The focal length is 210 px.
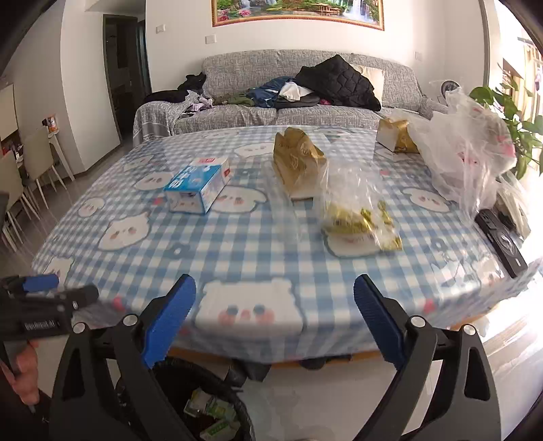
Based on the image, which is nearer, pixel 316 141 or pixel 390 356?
pixel 390 356

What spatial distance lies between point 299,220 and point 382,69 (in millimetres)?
1872

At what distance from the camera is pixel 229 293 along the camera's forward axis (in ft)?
0.629

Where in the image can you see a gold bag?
[299,163]

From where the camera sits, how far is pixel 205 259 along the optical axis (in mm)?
224

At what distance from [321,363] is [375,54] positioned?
2.201 m

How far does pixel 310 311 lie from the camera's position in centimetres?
17.6

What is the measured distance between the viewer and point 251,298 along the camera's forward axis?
0.188m

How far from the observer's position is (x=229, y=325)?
16.9cm

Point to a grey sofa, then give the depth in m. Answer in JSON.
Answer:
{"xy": [237, 78], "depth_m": 1.373}

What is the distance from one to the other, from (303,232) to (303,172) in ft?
0.284

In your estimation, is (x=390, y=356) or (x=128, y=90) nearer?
(x=390, y=356)

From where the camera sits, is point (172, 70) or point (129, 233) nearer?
point (129, 233)

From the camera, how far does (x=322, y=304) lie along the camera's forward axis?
0.590 feet

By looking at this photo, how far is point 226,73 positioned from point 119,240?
1.666 m

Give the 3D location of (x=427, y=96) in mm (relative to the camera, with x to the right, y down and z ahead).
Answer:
(1494, -1238, 1398)

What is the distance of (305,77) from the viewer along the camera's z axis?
1181 millimetres

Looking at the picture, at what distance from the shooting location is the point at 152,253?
23.0 centimetres

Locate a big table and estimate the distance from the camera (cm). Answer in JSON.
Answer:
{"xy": [257, 237], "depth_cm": 25.0}

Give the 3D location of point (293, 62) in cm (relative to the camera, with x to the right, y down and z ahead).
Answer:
(12.9, -127.1, 132.6)
